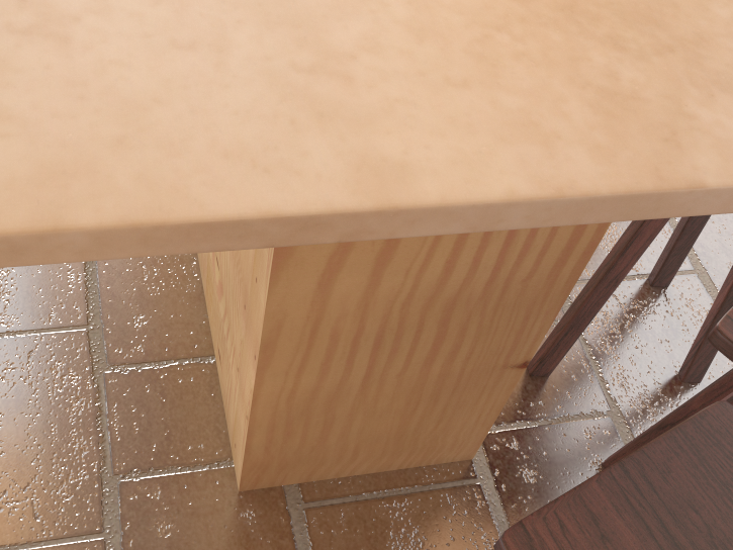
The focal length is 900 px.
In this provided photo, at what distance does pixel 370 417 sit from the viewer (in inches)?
68.9

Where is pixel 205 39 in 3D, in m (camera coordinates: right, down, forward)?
(-0.14, -0.21, 0.81)

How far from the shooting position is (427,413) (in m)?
1.79

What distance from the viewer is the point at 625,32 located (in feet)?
3.05

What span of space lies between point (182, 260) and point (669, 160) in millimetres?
1607

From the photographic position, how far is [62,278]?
2.14m

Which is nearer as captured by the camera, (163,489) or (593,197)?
(593,197)

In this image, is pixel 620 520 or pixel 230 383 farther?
pixel 230 383

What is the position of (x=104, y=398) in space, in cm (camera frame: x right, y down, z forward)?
(-58, 28, 196)

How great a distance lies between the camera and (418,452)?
6.35ft

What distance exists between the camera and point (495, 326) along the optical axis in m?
1.59

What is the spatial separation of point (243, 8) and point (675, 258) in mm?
1784

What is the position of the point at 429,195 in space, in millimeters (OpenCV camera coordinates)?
(51, -64, 734)

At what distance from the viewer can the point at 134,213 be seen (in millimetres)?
667

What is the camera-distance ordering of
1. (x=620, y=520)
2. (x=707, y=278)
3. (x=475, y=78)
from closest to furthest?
(x=475, y=78), (x=620, y=520), (x=707, y=278)

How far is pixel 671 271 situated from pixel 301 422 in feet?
3.96

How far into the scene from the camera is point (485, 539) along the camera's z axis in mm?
1915

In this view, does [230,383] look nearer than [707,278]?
Yes

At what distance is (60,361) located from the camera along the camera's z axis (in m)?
2.00

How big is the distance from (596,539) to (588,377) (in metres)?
1.26

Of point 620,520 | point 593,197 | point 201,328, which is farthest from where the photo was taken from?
point 201,328

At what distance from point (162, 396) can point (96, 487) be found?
10.1 inches

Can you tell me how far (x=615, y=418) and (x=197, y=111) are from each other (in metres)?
1.68
